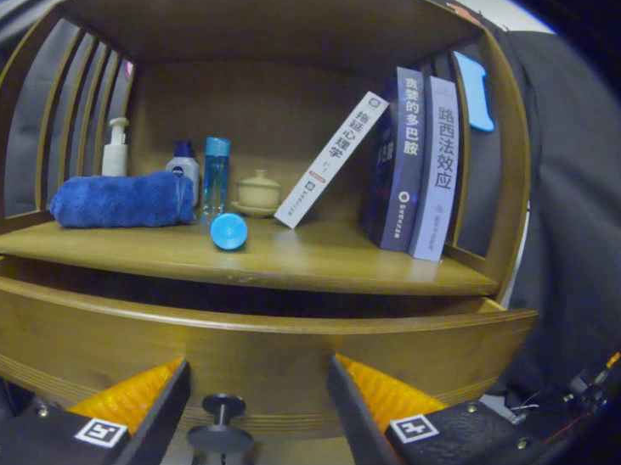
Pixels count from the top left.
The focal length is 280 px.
the surface at x=79, y=255 range from camera	0.165 meters
the surface at x=166, y=60 distance from viewpoint	0.424 meters
sensor-to-surface at x=208, y=361 distance	0.120 meters
range to the surface at x=131, y=355	0.110 meters
the surface at x=261, y=155 camera distance	0.517 meters
estimated depth of the surface at x=464, y=185	0.319 meters
the surface at x=177, y=180 distance to camera	0.305 meters
